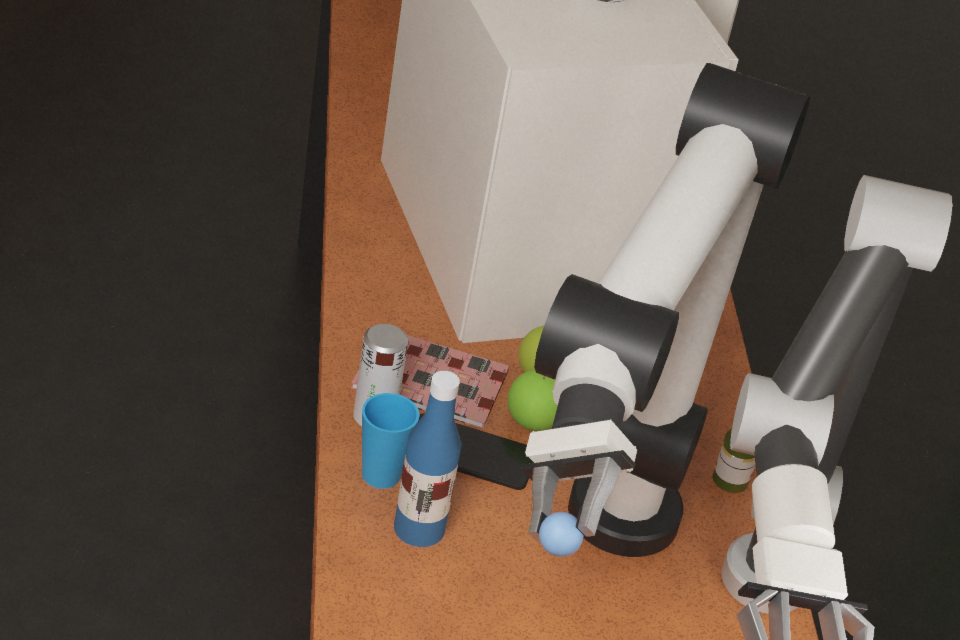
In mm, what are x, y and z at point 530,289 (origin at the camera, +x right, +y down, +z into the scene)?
(65, -39, 2281)

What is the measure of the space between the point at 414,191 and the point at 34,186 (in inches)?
52.69

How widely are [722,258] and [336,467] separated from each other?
1.779 ft

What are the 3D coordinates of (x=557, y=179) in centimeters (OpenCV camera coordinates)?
(9.6, -17.3, 217.3)

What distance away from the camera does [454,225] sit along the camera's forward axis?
229.0cm

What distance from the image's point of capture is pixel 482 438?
2162 mm

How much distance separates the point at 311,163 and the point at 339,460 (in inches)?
53.21

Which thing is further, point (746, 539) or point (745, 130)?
point (746, 539)

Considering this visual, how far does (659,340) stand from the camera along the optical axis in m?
1.653

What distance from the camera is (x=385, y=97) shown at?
273.5 centimetres

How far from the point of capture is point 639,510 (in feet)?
6.699

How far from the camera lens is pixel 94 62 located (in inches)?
153.38

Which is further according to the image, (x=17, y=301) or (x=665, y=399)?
(x=17, y=301)

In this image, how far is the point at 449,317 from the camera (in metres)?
2.343

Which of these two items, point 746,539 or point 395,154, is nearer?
point 746,539

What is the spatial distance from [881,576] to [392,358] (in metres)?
1.297

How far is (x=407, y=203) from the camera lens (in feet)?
8.163
